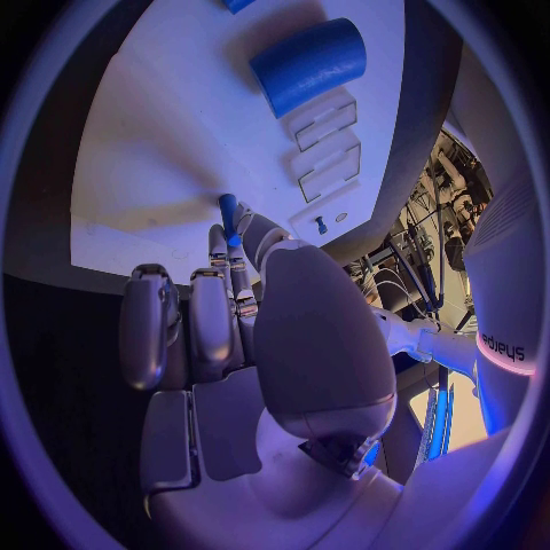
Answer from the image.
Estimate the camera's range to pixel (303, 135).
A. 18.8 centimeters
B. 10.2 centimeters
B
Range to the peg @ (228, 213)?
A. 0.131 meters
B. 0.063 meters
A
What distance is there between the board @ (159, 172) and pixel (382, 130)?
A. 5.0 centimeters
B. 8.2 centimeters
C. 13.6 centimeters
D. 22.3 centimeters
D
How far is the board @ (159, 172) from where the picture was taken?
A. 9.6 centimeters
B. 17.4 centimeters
A
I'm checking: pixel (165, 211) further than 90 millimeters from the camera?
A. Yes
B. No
A
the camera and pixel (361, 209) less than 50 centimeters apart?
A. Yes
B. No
A
